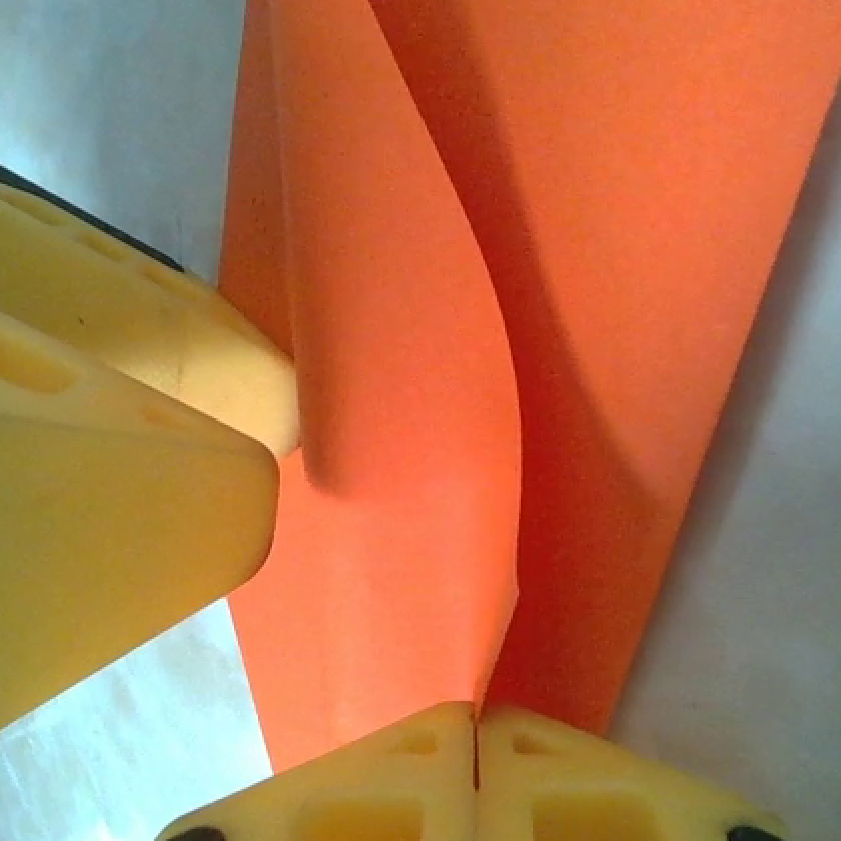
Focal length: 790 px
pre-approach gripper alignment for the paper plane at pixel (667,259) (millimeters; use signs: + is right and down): (19, -55)
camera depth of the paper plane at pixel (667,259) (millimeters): 78
